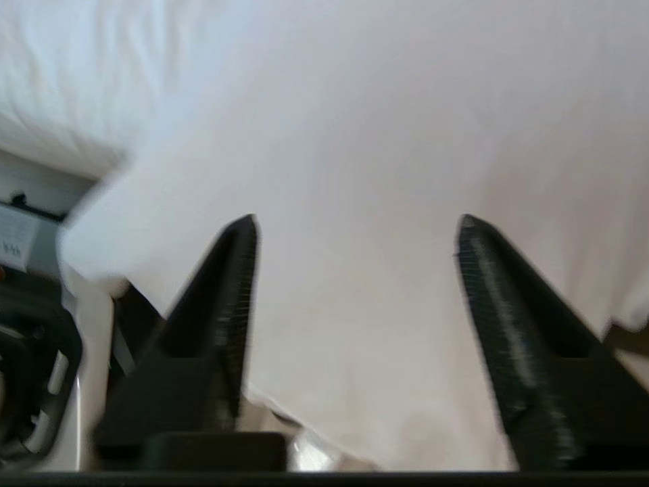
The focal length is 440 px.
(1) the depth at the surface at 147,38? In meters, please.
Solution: 0.408 m
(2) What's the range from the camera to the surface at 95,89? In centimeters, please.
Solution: 41.8 cm
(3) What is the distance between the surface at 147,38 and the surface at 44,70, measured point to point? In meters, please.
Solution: 0.112 m
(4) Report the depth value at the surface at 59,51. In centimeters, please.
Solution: 41.7 cm
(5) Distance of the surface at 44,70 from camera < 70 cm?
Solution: Yes
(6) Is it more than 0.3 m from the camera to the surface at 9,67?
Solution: Yes
